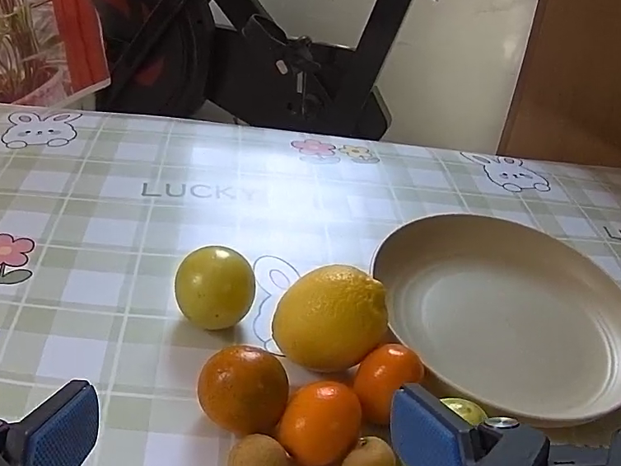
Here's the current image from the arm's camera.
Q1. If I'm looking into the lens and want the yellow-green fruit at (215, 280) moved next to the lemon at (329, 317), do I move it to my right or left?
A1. left

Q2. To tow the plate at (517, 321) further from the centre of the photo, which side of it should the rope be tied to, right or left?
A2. right

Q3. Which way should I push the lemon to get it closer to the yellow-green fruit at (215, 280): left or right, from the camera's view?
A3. left

